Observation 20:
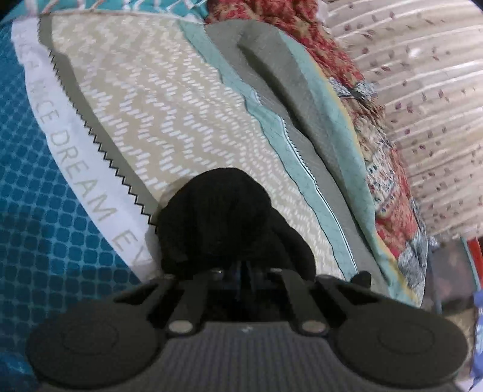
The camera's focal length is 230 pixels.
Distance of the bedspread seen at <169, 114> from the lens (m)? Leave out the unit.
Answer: 0.227
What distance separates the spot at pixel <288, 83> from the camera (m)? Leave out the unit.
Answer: 0.480
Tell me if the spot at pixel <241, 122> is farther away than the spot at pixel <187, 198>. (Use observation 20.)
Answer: yes
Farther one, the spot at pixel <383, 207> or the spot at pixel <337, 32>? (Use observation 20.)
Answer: spot at pixel <337, 32>
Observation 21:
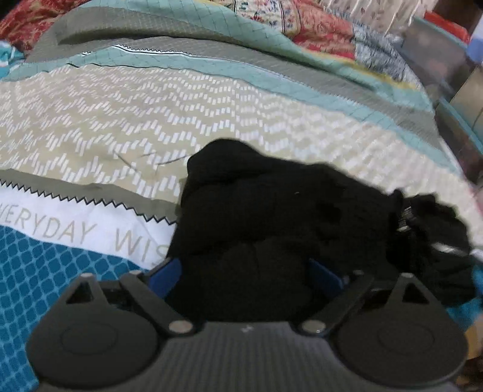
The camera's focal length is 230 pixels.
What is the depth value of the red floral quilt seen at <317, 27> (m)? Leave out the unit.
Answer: 0.462
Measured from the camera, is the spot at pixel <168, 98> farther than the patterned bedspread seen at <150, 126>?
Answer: yes
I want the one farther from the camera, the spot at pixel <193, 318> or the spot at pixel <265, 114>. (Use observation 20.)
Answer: spot at pixel <265, 114>
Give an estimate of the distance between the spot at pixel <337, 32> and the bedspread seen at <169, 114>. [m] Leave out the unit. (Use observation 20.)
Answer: 1.114
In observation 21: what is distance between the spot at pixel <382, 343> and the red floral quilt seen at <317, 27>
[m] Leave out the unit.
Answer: 0.711
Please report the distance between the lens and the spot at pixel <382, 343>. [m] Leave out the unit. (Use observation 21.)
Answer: 0.048
